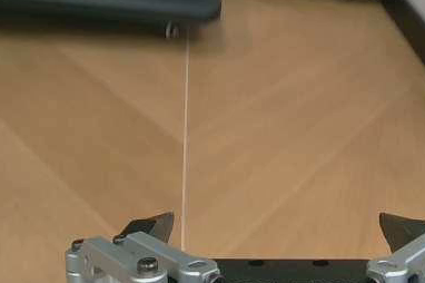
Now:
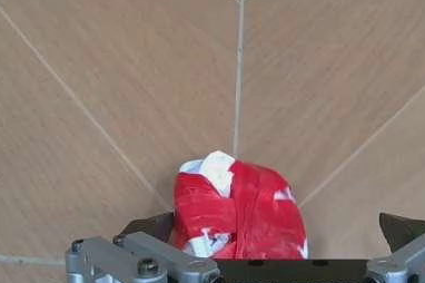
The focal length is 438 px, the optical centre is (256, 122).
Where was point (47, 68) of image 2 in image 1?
out of view
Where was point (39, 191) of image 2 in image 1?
out of view
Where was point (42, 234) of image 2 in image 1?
out of view
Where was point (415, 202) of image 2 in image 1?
out of view
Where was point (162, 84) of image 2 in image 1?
out of view
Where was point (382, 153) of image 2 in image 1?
out of view
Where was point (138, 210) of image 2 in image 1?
out of view
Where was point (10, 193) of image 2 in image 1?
out of view
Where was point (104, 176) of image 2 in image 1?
out of view
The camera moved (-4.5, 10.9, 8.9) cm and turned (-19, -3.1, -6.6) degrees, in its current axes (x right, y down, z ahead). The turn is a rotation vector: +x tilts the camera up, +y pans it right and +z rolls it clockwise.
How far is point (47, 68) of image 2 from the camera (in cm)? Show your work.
Same point in image 1: out of view, so can't triangulate
Depth: about 25.6 cm
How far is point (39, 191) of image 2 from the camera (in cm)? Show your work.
Same point in image 1: out of view, so can't triangulate
Depth: about 22.3 cm
